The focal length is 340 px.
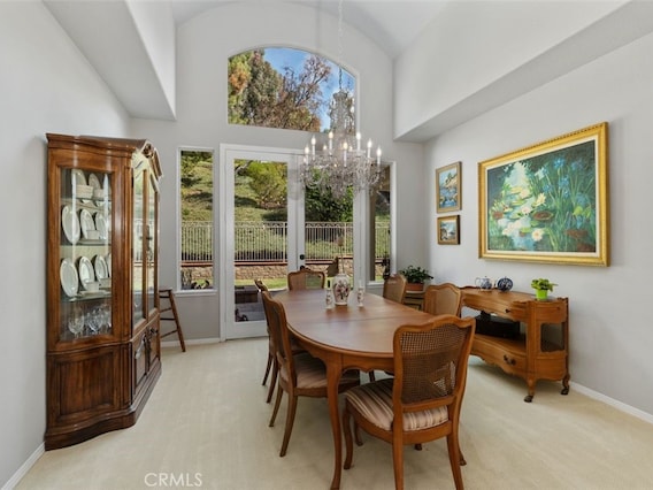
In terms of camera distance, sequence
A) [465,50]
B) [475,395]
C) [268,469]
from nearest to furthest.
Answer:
[268,469]
[475,395]
[465,50]

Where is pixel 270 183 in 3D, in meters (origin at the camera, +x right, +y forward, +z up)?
(-0.77, 4.76, 0.86)

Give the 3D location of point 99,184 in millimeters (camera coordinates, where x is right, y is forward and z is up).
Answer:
(-1616, 2470, 432)

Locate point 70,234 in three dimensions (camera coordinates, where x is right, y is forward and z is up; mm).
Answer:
(-1736, 2361, 75)

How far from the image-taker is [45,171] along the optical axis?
2.21 meters

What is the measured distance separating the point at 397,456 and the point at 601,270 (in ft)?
7.88

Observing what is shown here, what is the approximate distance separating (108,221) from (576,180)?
3.80 metres

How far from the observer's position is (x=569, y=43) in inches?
99.5

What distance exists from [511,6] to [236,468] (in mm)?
4217

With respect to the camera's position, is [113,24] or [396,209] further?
[396,209]

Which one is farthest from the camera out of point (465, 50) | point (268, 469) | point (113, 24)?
point (465, 50)

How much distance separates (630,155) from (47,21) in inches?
165

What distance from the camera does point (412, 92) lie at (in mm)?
4655

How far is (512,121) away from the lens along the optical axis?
11.8ft

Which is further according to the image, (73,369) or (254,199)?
(254,199)

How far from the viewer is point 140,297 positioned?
294 cm

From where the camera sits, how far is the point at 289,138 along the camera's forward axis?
4.81 m

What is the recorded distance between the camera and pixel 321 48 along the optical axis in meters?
4.92

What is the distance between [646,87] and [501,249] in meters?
1.82

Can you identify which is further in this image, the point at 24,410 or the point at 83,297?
the point at 83,297

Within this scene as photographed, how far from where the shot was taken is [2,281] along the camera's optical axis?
1818mm

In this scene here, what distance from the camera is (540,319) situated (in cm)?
279

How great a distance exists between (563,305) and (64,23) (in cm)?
437
